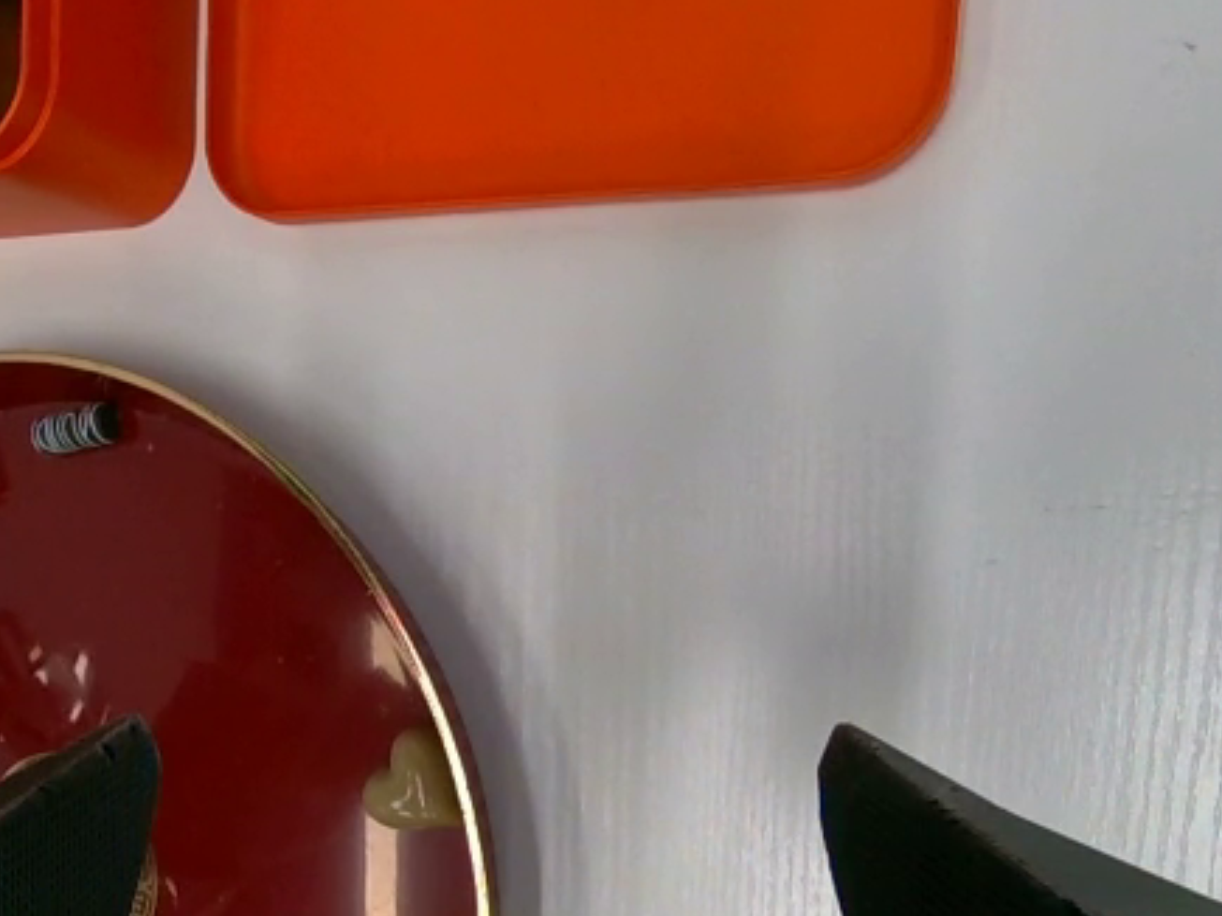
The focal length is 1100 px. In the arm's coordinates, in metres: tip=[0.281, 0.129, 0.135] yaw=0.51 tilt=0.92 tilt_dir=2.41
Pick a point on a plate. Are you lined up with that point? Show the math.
Plate: pixel (158, 574)
Going straight down, the gripper lands at: (695, 681)
Offset right in the picture ≈ -0.154 m
Offset up in the picture ≈ 0.026 m
Picture right, in the arm's axes = (cos(yaw), sin(yaw)) = (cos(0.51), sin(0.51)) = (0.873, 0.488)
Picture up, in the arm's axes = (-sin(yaw), cos(yaw)) = (-0.488, 0.873)
Move = offset right × picture right + offset up × picture up = -0.154 × (0.873, 0.488) + 0.026 × (-0.488, 0.873) = (-0.147, -0.052) m
Target = tip + move = (0.281, 0.129) + (-0.147, -0.052) = (0.134, 0.077) m
Distance to move = √((-0.147)² + (-0.052)²) = 0.156 m
Lined up (within 0.02 m)? 0.156 ≥ 0.02, so no
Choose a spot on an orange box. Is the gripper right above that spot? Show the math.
Orange box: pixel (80, 141)
Going straight down, the gripper lands at: (695, 681)
Offset right in the picture ≈ -0.145 m
Offset up in the picture ≈ 0.133 m
Picture right, in the arm's axes = (cos(yaw), sin(yaw)) = (cos(0.51), sin(0.51)) = (0.873, 0.488)
Picture up, in the arm's axes = (-sin(yaw), cos(yaw)) = (-0.488, 0.873)
Move = offset right × picture right + offset up × picture up = -0.145 × (0.873, 0.488) + 0.133 × (-0.488, 0.873) = (-0.191, 0.045) m
Target = tip + move = (0.281, 0.129) + (-0.191, 0.045) = (0.090, 0.174) m
Distance to move = √((-0.191)² + 0.045²) = 0.196 m
Lined up (within 0.02 m)? 0.196 ≥ 0.02, so no
